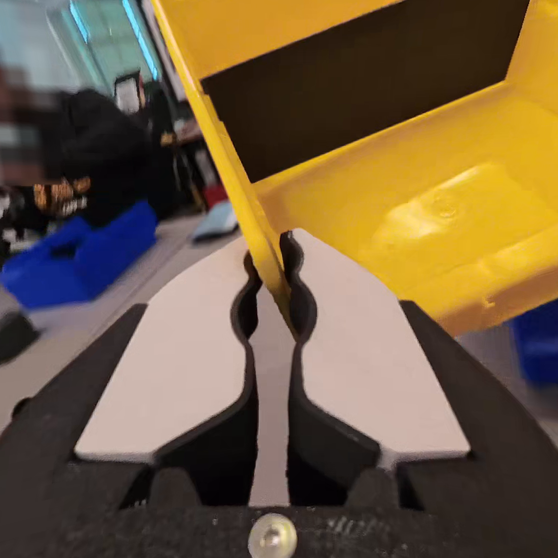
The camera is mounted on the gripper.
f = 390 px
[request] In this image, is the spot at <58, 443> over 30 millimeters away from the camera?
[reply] Yes.
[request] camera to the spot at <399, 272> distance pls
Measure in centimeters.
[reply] 20.0 centimeters.
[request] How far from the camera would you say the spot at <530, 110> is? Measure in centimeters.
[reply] 23.5 centimeters.
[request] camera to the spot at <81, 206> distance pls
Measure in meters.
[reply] 1.264 meters.
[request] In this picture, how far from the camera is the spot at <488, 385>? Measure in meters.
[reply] 0.075 meters.
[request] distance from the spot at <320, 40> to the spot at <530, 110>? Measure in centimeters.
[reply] 13.9 centimeters.
